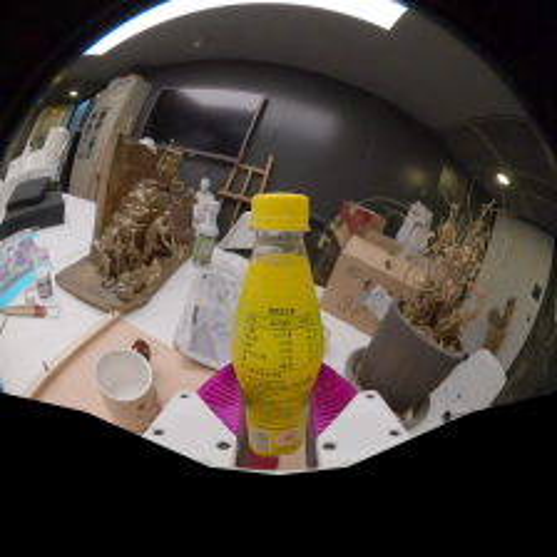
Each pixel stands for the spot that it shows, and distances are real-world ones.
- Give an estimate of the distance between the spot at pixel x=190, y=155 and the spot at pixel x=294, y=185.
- 1.28 m.
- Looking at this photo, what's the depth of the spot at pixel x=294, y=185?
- 2.19 m.
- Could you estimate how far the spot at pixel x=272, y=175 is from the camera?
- 2.16 m.
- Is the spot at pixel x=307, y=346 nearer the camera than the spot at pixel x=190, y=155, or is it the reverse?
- The spot at pixel x=307, y=346.
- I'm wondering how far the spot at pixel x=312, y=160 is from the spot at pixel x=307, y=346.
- 2.39 m.
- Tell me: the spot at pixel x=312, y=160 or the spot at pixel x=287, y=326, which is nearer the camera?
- The spot at pixel x=287, y=326.
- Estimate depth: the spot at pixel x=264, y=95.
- 1.73 m.
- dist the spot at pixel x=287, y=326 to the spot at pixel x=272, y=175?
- 2.35 m.
